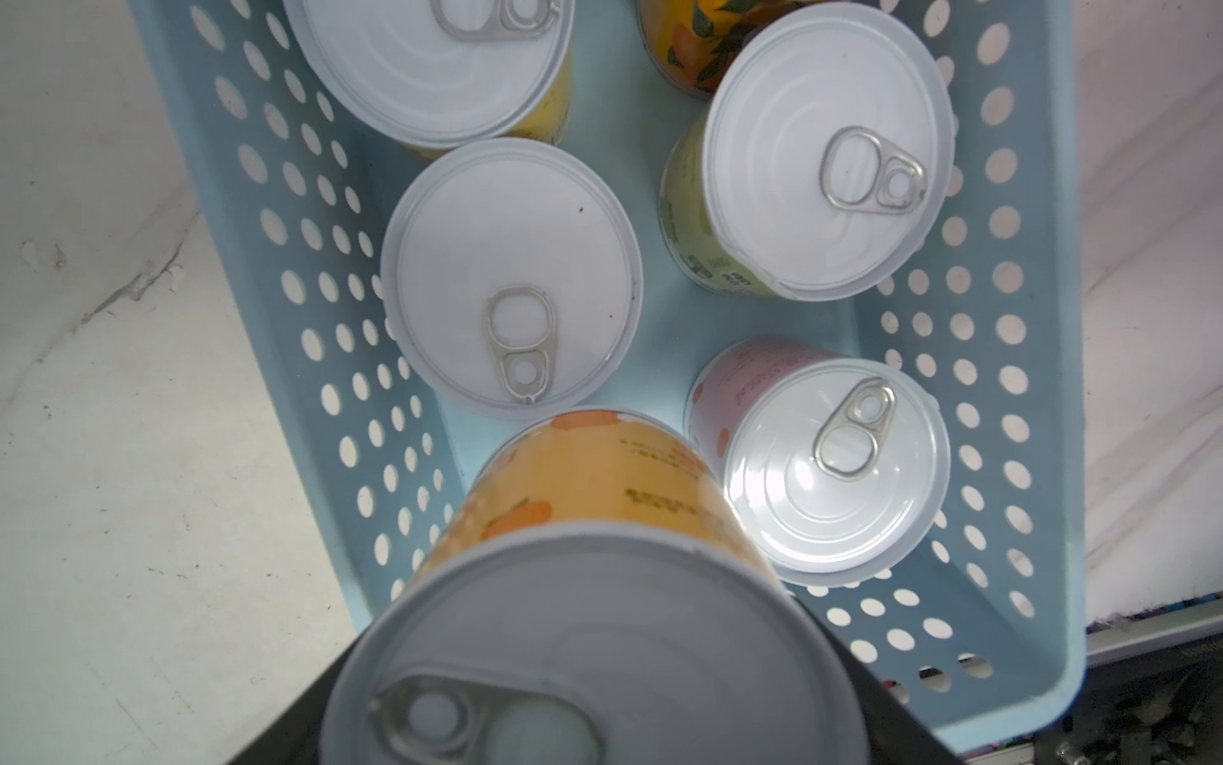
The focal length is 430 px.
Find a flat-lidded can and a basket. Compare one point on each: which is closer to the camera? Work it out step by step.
Flat-lidded can: at (809, 171), depth ≈ 12.7 cm
Basket: at (965, 628), depth ≈ 16.0 cm
Comparison: 12.7 < 16.0
Closer to the camera: flat-lidded can
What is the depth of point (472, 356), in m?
0.130
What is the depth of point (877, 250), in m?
0.133
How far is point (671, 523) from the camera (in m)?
0.060
